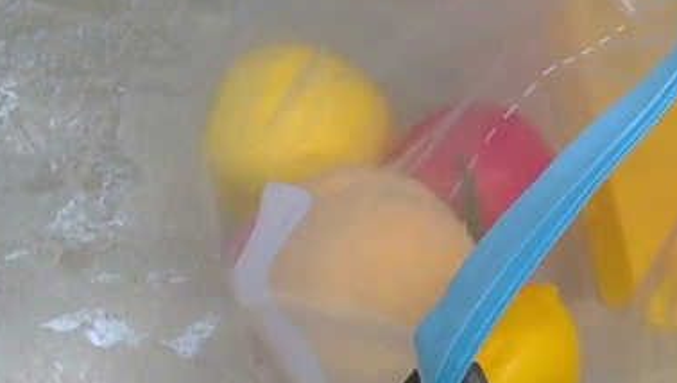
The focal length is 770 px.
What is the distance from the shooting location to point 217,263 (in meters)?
0.38

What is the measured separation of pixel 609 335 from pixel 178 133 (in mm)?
238

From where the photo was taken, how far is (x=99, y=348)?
364 millimetres

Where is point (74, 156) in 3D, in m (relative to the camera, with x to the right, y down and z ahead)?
(-0.117, -0.015, 0.381)

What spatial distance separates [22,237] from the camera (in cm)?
37.0

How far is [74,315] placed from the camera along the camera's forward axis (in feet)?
1.20

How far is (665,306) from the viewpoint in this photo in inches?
14.51

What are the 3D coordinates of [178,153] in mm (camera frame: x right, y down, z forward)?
(-73, -17, 389)

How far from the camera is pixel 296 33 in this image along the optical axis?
41.0 cm

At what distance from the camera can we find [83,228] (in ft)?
1.23

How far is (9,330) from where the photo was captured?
36.0cm

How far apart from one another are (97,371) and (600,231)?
24.7 cm

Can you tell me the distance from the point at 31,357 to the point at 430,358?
0.28 metres

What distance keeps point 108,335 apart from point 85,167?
78 millimetres
